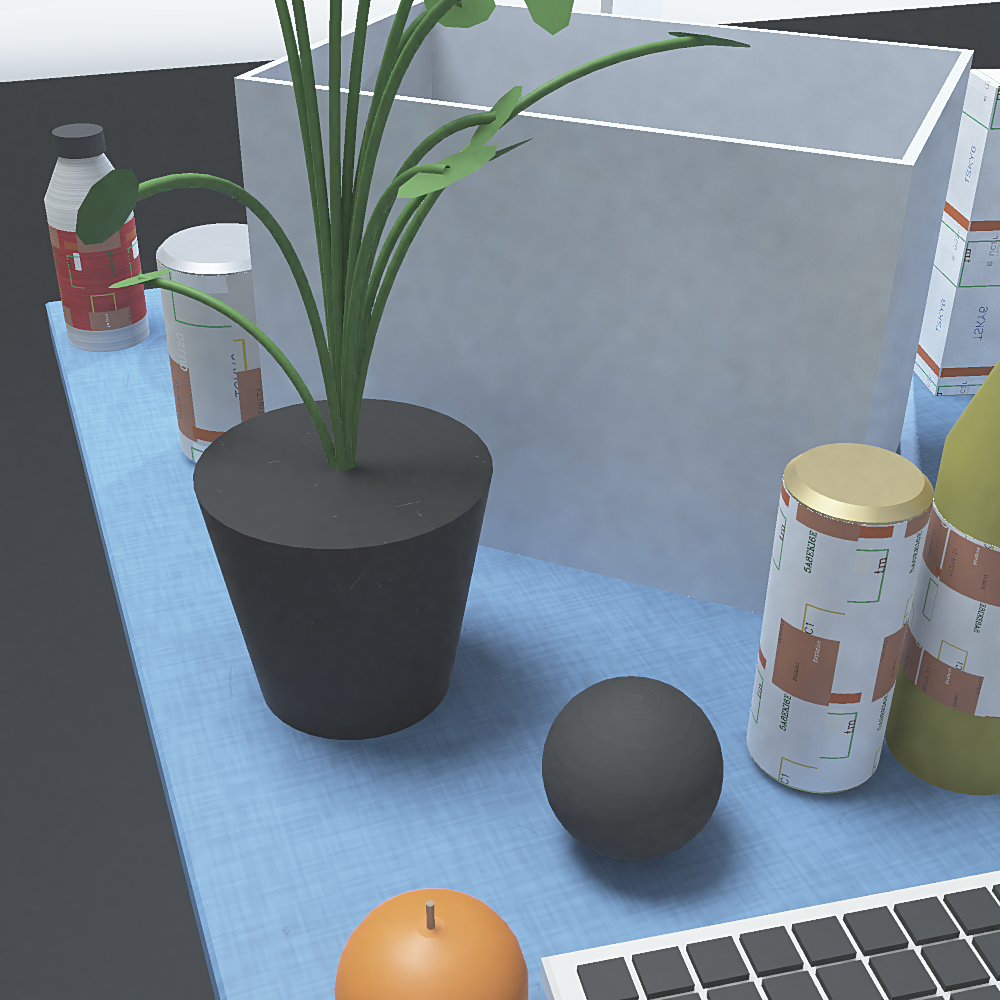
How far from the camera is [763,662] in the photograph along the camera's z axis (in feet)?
1.715

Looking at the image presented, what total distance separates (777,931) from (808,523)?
0.139 m

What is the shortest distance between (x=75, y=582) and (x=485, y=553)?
166.8cm

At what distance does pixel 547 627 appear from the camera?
626 millimetres

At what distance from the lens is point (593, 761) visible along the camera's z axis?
1.544ft

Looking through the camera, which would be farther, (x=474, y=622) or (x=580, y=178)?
(x=474, y=622)

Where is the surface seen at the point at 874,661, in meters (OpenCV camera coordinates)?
(0.138, 0.059, 0.498)

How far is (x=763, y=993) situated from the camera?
17.22 inches

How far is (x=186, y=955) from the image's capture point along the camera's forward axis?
5.132ft

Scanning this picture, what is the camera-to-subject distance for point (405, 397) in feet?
2.159

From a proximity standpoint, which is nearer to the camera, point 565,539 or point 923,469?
point 565,539

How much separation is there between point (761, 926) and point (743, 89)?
44.6cm

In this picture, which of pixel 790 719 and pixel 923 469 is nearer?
pixel 790 719

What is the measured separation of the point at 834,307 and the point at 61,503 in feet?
6.787

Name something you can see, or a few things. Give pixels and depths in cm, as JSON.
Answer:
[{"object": "ball", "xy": [632, 768], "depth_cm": 46.6}]

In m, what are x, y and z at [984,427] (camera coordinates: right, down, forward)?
(0.169, -0.025, 0.473)

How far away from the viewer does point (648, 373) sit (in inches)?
23.57

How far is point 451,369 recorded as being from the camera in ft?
2.098
